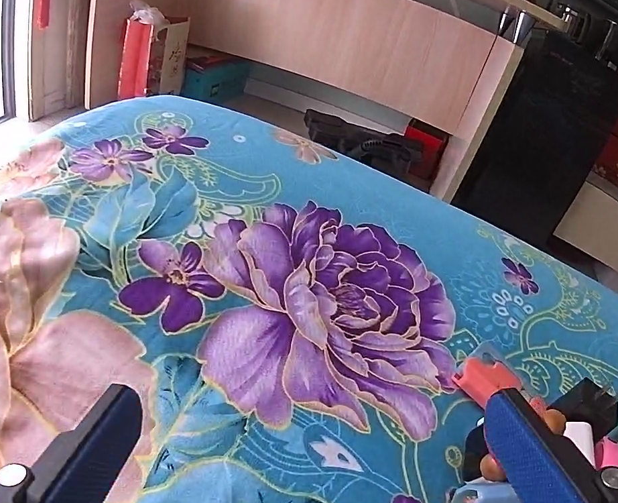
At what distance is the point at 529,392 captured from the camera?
0.246 metres

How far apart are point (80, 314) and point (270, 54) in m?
1.425

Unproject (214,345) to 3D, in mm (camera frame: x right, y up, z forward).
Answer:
(-55, -54, 232)

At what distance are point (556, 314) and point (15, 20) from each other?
1.621 meters

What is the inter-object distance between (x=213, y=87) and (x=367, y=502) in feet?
5.039

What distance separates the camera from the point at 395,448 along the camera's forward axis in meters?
0.206

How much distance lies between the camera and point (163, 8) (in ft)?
4.276

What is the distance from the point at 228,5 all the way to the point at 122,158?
1316mm

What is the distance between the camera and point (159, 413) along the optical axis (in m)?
0.187

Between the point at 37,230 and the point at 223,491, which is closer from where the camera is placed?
the point at 223,491

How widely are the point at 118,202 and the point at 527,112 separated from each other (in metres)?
1.168

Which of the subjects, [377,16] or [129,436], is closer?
[129,436]

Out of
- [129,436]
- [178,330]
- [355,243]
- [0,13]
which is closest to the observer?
[129,436]

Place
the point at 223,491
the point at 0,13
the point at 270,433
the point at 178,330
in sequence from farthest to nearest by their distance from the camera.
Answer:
1. the point at 0,13
2. the point at 178,330
3. the point at 270,433
4. the point at 223,491

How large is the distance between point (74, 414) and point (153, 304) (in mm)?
87

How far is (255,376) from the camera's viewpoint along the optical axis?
22.2cm

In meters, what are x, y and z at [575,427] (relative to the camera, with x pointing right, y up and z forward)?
(0.171, -0.111, 0.206)

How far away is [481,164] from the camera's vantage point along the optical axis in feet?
4.011

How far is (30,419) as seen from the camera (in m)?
0.158

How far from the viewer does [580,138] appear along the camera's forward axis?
1.024m

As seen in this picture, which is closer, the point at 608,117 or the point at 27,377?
the point at 27,377

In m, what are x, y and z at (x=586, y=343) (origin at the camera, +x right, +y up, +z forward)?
(0.261, -0.084, 0.317)

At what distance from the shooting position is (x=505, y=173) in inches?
46.55
